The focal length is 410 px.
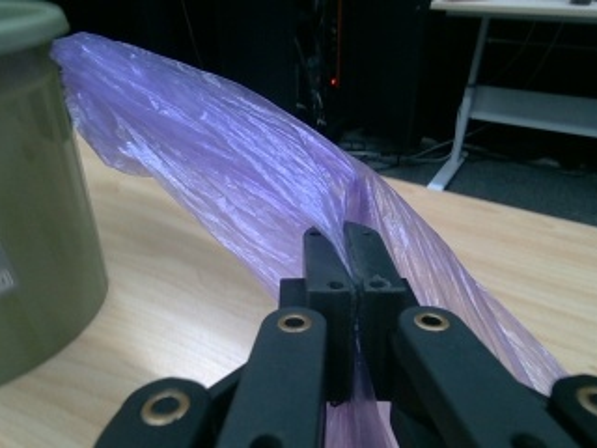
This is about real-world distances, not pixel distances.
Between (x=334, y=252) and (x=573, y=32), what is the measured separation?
1988 mm

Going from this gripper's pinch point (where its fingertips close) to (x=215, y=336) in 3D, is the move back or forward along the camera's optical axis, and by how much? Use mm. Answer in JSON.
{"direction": "forward", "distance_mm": 177}

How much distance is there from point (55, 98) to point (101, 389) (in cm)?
17.5

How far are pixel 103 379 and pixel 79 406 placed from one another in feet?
0.065

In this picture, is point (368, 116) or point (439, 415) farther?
point (368, 116)

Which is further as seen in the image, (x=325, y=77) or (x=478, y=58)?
(x=325, y=77)

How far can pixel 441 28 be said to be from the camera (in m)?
1.614

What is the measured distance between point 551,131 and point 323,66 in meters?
1.112

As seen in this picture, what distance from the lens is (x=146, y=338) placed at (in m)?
0.288

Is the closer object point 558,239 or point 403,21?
point 558,239

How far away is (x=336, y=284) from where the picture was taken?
8.0cm

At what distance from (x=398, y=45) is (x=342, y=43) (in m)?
0.439

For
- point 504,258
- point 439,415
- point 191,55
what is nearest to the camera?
point 439,415

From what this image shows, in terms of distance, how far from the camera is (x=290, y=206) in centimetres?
12.1

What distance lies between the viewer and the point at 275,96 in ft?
5.438

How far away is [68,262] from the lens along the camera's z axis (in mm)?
262

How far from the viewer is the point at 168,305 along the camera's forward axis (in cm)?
31.5

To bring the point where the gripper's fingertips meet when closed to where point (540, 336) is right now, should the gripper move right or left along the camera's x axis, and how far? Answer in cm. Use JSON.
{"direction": "right", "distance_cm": 16.1}

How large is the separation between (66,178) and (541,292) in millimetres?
353

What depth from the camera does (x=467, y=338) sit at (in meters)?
0.064

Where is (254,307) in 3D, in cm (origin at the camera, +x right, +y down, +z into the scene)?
(-3.4, 6.4, 31.3)

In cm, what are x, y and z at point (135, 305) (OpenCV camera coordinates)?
(-12.7, 6.3, 31.6)

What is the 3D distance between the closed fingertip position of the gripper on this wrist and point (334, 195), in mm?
17

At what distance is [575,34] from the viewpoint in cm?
157.8

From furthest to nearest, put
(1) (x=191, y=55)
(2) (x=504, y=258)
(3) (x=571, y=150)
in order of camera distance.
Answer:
(3) (x=571, y=150) → (1) (x=191, y=55) → (2) (x=504, y=258)

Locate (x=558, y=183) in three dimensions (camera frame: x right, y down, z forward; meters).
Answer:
(1.149, -0.178, 1.768)

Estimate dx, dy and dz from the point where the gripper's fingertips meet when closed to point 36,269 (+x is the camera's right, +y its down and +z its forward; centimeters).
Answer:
(-16.5, 2.0, 12.8)
